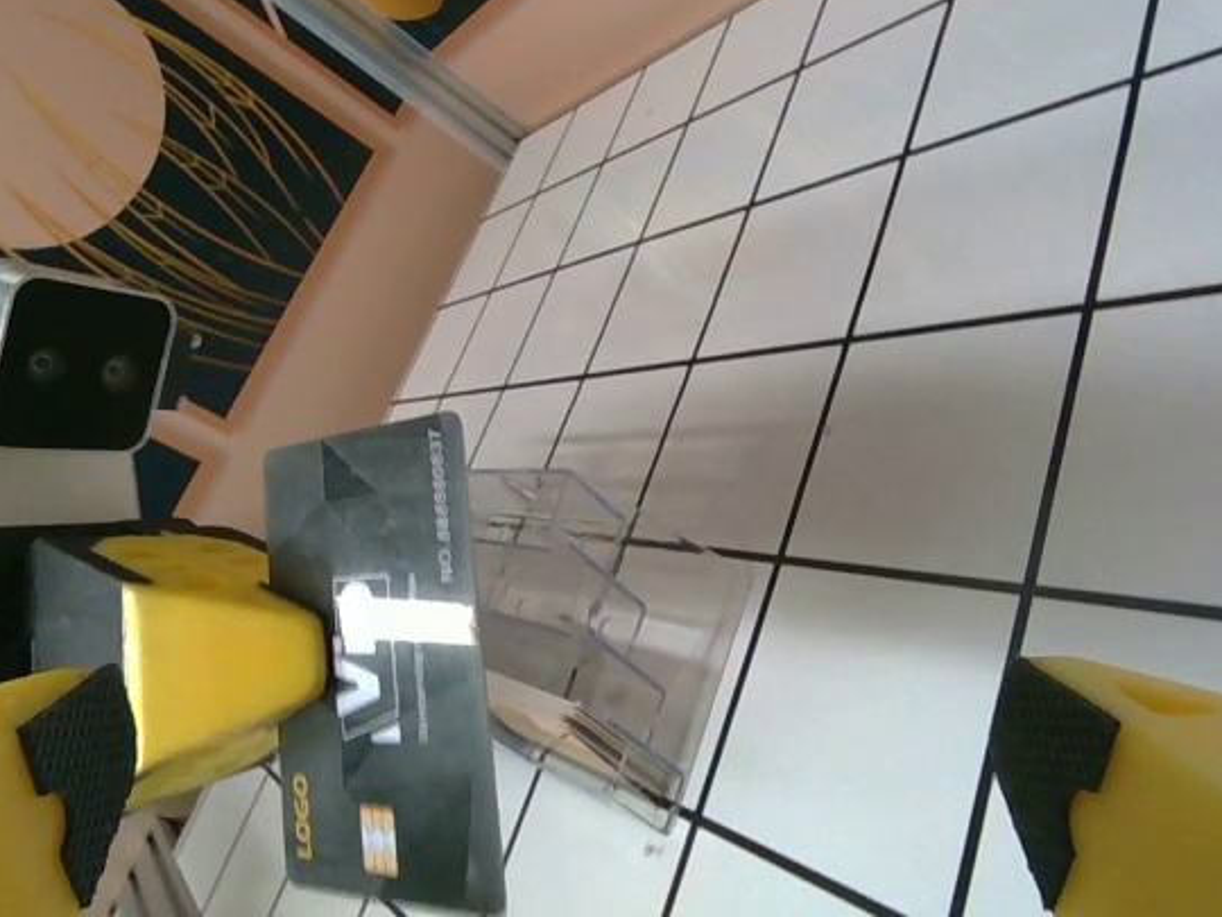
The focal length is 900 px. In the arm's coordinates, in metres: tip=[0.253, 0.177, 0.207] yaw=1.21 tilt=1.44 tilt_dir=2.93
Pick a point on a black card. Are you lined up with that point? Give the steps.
Black card: at (388, 775)
Going straight down, the gripper lands: below the picture
Offset right in the picture ≈ -0.071 m
Offset up in the picture ≈ 0.031 m
Picture right, in the arm's axes = (cos(yaw), sin(yaw)) = (cos(1.21), sin(1.21)) = (0.353, 0.936)
Picture up, in the arm's axes = (-sin(yaw), cos(yaw)) = (-0.936, 0.353)
Move = offset right · picture right + offset up · picture up = -0.071 · (0.353, 0.936) + 0.031 · (-0.936, 0.353) = (-0.054, -0.056) m
Goal = tip + move = (0.253, 0.177) + (-0.054, -0.056) = (0.199, 0.121) m
Distance to move = √((-0.054)² + (-0.056)²) = 0.078 m
Lined up (within 0.02 m)? 0.078 ≥ 0.02, so no
